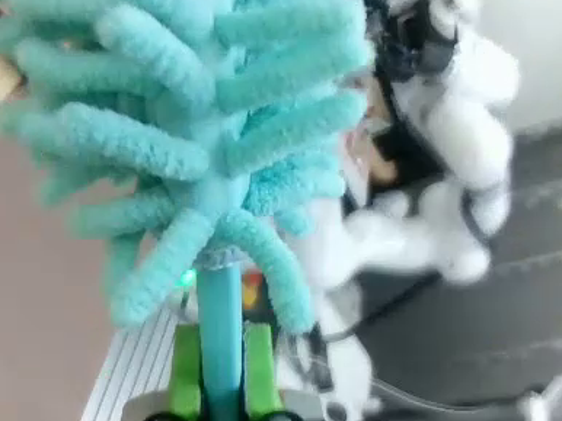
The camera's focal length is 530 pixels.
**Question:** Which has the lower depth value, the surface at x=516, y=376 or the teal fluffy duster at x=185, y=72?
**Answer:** the teal fluffy duster at x=185, y=72

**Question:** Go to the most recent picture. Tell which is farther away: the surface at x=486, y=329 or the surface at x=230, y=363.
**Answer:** the surface at x=486, y=329

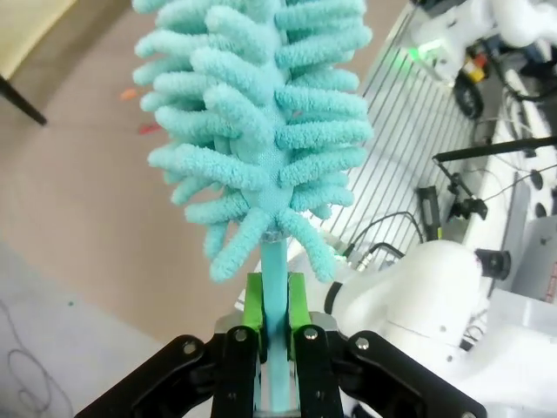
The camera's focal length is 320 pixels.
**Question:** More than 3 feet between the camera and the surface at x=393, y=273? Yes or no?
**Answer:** no

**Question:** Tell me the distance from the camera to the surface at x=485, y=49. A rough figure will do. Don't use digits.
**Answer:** two feet

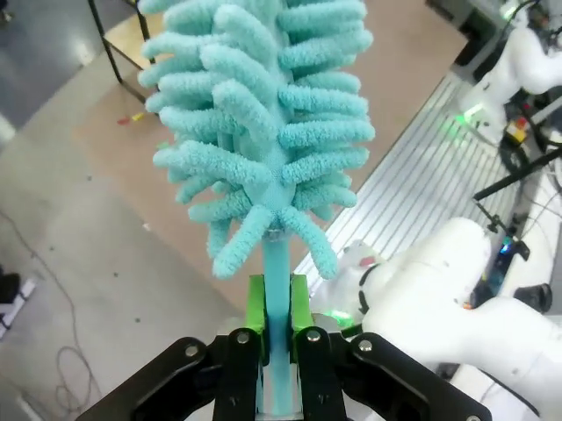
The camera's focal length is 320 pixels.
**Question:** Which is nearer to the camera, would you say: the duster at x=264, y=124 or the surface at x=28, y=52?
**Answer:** the duster at x=264, y=124

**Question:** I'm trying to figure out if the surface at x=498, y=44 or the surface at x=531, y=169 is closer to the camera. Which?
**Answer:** the surface at x=531, y=169

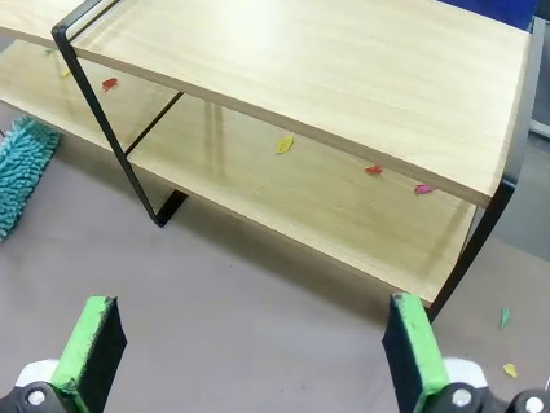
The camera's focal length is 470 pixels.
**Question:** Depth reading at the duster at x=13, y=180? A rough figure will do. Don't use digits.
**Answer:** two feet

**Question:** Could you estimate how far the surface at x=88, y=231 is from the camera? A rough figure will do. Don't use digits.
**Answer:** two feet

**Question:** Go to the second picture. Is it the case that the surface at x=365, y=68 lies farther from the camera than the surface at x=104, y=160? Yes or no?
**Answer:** yes

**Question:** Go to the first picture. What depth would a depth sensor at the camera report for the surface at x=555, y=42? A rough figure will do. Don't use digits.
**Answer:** eleven feet

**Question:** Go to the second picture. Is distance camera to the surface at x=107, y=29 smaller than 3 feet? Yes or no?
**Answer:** yes

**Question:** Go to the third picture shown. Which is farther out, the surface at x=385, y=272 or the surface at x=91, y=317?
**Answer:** the surface at x=91, y=317

